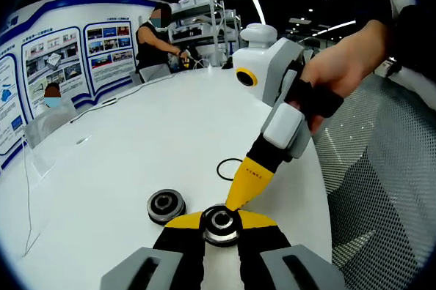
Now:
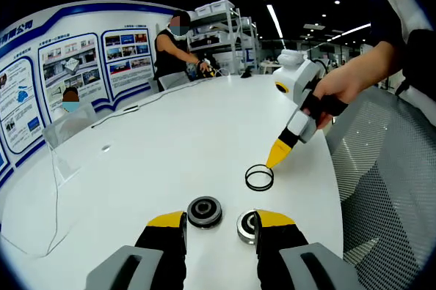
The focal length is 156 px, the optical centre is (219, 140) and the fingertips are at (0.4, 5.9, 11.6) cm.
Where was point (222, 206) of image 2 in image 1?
[185, 201]
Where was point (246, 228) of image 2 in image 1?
[211, 225]
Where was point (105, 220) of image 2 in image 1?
[75, 215]
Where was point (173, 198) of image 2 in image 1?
[144, 191]
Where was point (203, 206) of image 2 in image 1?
[163, 201]
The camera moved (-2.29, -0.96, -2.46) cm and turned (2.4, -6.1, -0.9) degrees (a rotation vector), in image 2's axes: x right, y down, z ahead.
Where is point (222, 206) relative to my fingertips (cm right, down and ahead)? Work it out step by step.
In image 1: (185, 201)
Lens distortion: too large to triangulate
Estimated depth ≈ 19.7 cm
Right of the camera ≈ 0.4 cm
Down from the camera ≈ 8.9 cm
From the fingertips = (right, down, depth) - fingertips = (0.4, 8.9, 19.7) - (0.4, 5.9, 11.6) = (0.0, 3.0, 8.1) cm
Between the fingers? no
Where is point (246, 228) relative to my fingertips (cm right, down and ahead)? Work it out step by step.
In image 1: (211, 225)
Lens distortion: too large to triangulate
Estimated depth ≈ 14.5 cm
Right of the camera ≈ 2.9 cm
Down from the camera ≈ 9.2 cm
From the fingertips = (right, down, depth) - fingertips = (2.9, 9.2, 14.5) - (0.4, 5.9, 11.6) = (2.5, 3.3, 2.9) cm
Between the fingers? no
